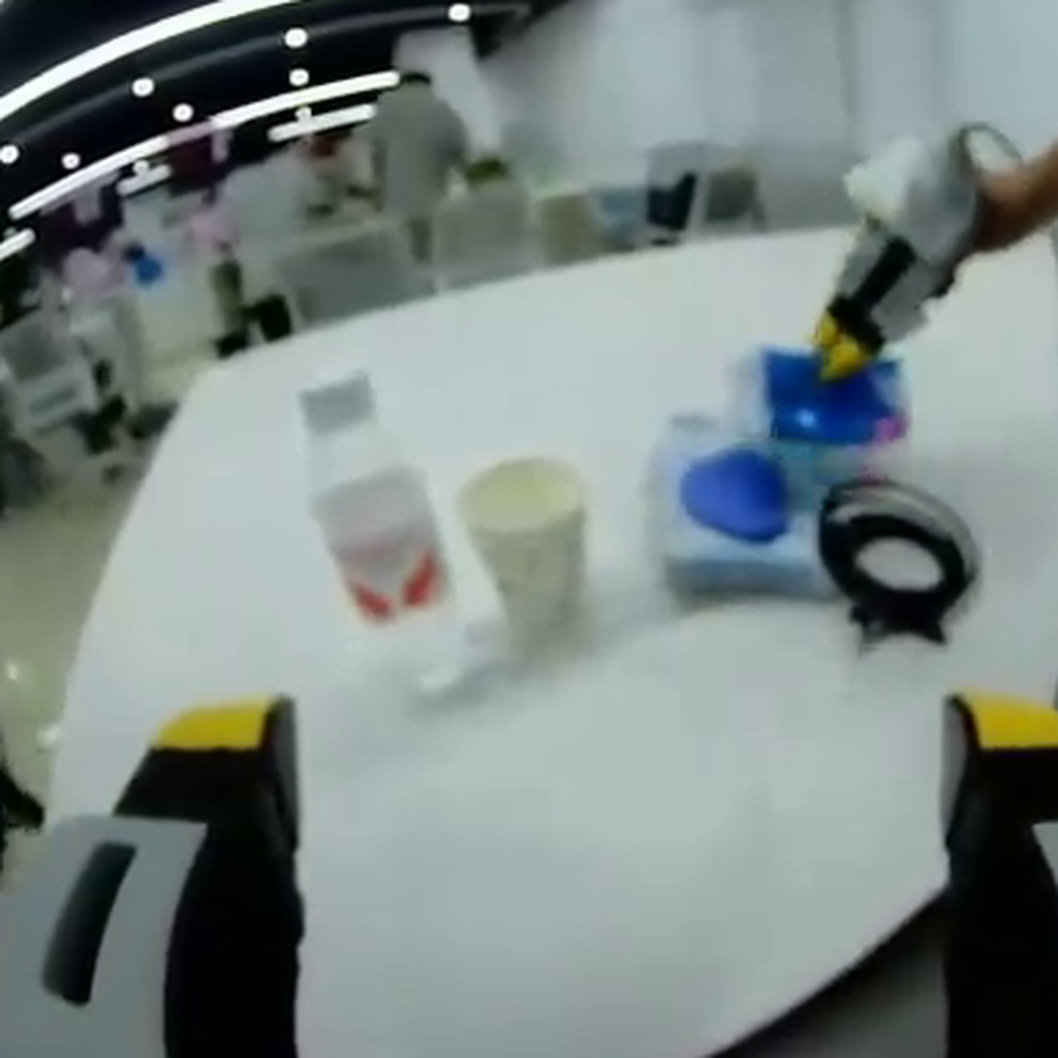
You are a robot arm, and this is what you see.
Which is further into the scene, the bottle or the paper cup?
the paper cup
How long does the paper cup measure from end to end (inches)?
3.8in
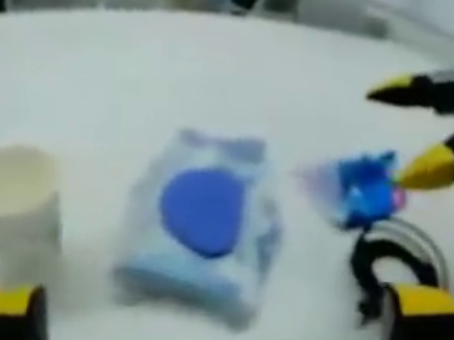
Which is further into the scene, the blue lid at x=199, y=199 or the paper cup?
the blue lid
